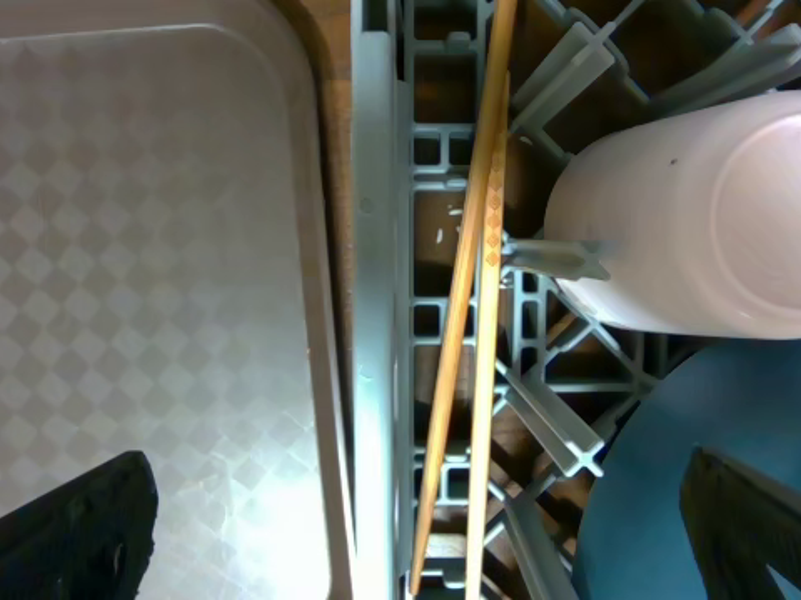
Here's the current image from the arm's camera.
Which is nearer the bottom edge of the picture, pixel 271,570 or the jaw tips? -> Pixel 271,570 is nearer the bottom of the picture than the jaw tips.
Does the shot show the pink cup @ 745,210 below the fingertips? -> No.
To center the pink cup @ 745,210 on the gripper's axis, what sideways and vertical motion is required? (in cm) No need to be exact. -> Move 8 cm to the right and 4 cm up.
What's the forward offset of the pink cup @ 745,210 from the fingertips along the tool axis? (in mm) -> About 45 mm, forward only.
